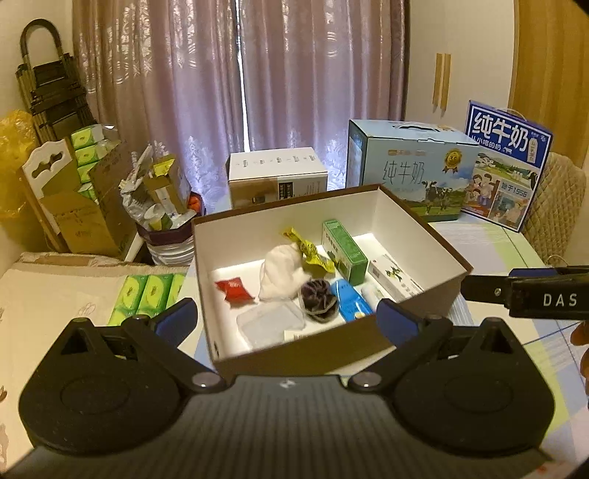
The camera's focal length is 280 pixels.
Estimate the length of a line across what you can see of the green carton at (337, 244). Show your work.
Physical span ≈ 12.4 cm
Opposite edges: (322, 224), (364, 280)
Span in pixels = sqrt((364 - 322)^2 + (280 - 224)^2) = 70 px
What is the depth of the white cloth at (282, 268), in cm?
45.1
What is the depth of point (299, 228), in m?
0.485
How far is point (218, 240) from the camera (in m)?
0.444
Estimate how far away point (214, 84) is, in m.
1.253
